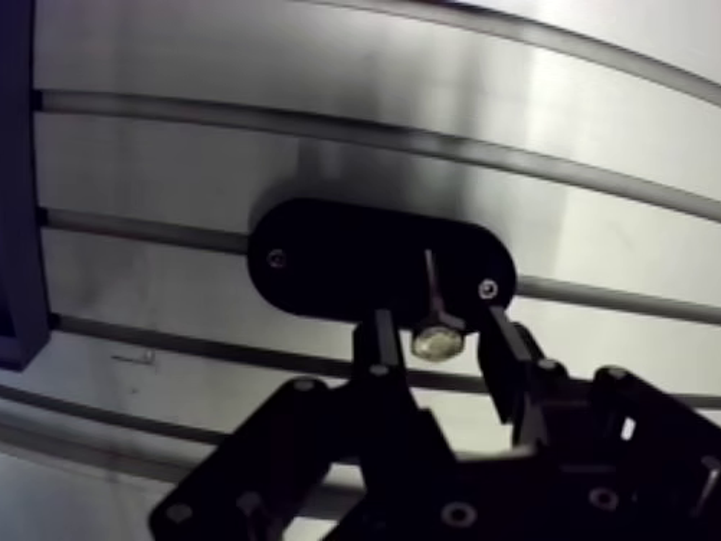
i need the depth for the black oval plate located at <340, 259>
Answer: approx. 8.1 in
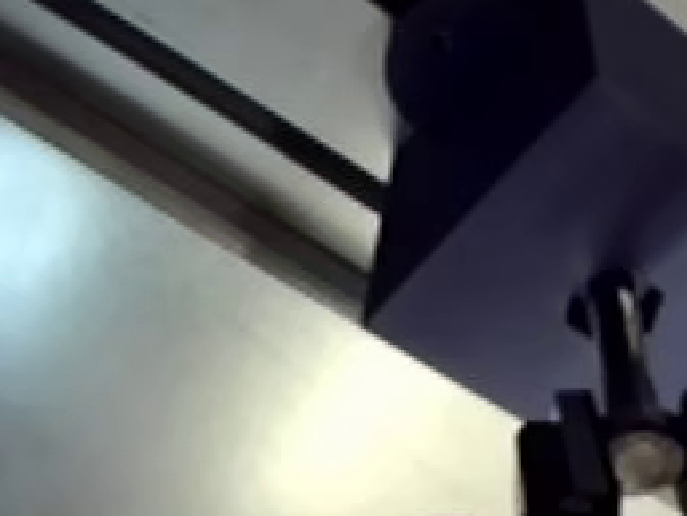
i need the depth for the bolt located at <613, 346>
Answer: approx. 7.2 in
